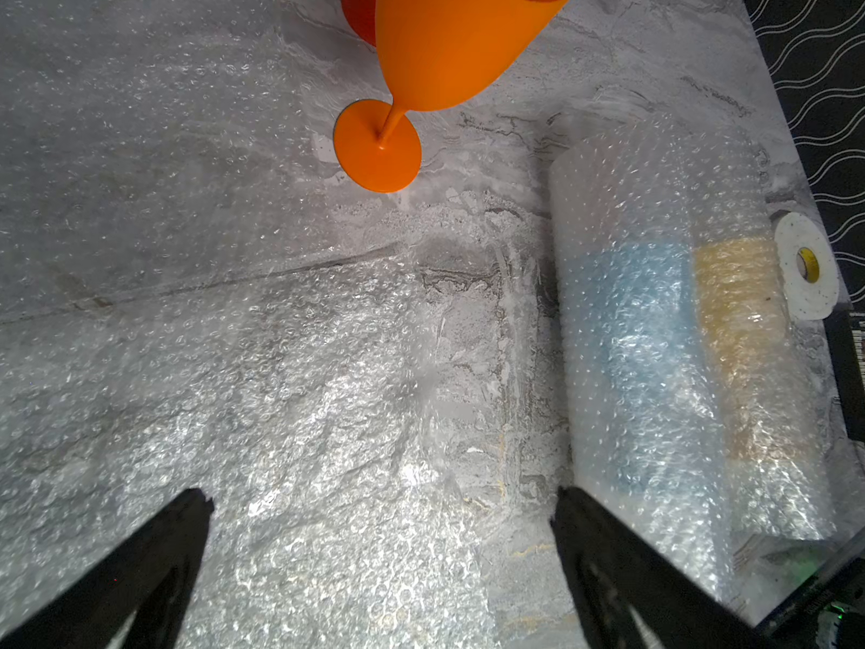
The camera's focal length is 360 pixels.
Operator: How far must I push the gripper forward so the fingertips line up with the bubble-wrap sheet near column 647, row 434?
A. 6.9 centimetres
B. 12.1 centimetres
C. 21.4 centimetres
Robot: B
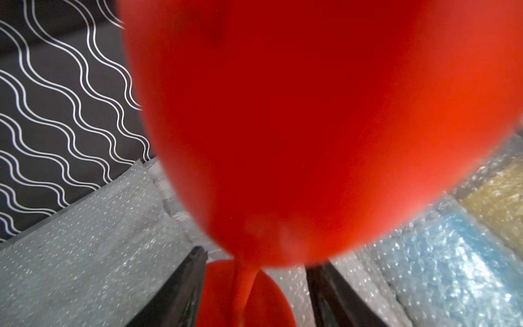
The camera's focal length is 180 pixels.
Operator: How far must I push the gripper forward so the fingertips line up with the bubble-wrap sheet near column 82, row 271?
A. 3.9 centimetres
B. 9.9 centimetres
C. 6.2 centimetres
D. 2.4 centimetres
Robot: B
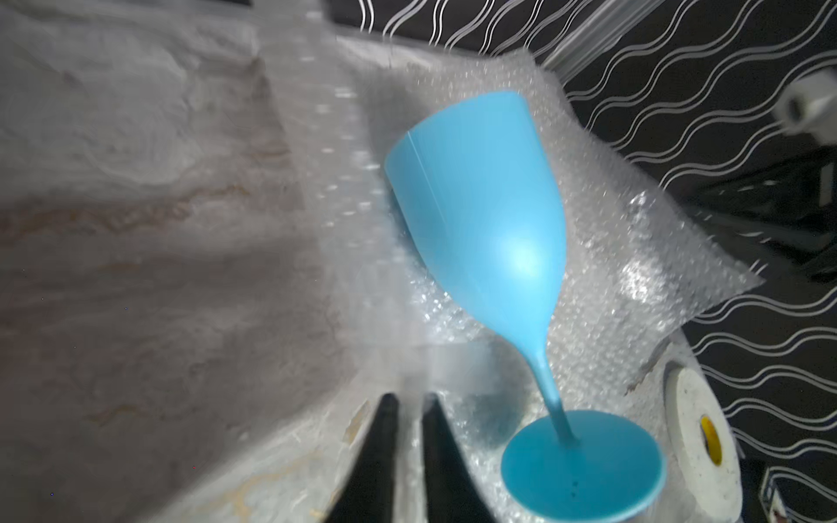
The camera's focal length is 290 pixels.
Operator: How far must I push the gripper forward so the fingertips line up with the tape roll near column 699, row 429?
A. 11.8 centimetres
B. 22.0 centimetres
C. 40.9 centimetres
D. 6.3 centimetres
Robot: A
